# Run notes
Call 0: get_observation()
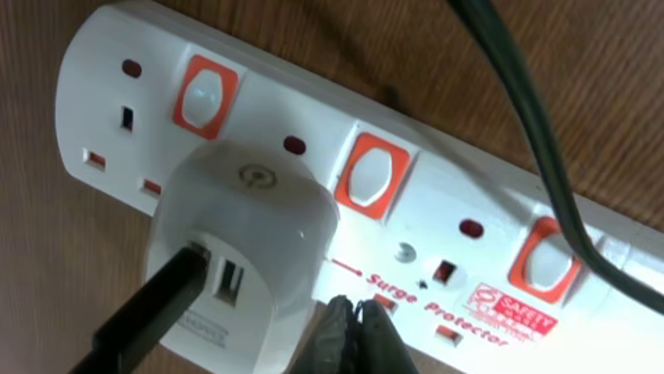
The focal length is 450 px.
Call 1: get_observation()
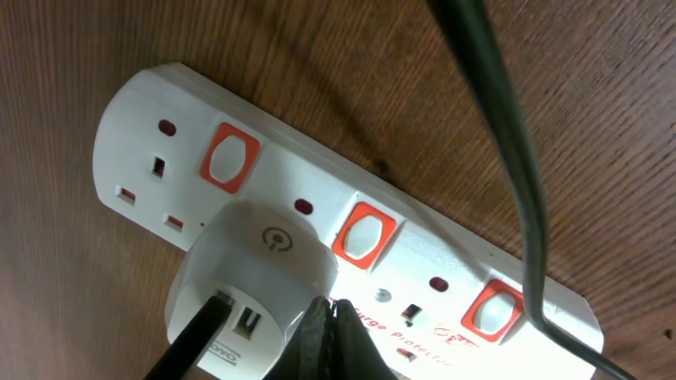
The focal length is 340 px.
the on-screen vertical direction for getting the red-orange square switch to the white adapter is down
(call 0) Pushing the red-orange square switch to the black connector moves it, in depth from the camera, closer
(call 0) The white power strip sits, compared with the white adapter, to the right in the photo.
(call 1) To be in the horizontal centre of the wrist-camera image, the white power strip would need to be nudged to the right.
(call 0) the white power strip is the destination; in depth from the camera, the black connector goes farther
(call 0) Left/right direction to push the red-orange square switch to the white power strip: right.
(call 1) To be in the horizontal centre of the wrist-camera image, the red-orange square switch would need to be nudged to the right.
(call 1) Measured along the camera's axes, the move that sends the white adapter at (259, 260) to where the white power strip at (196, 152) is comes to 2.7 cm to the left, 3.3 cm up and 2.3 cm forward.
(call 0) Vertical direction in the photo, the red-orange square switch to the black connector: down.
